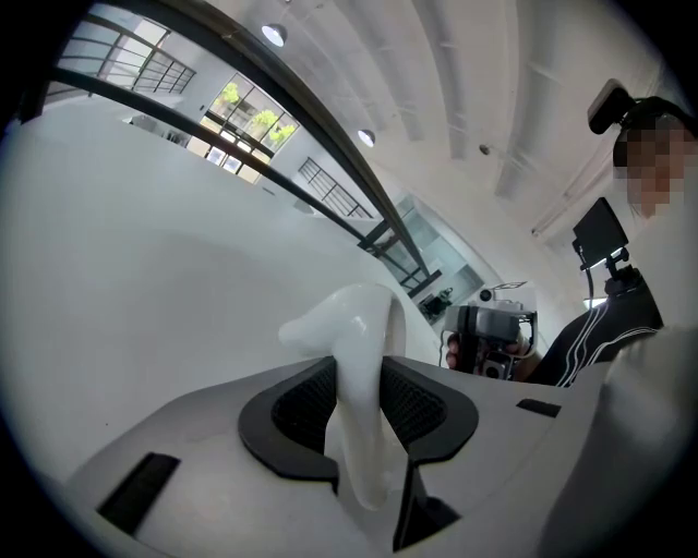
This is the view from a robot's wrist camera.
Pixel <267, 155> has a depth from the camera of 5.4 m.
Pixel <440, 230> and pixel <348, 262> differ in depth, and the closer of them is pixel <348, 262>.
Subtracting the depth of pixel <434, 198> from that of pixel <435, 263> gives 1.8 m.
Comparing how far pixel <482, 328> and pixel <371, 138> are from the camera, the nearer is pixel <482, 328>.
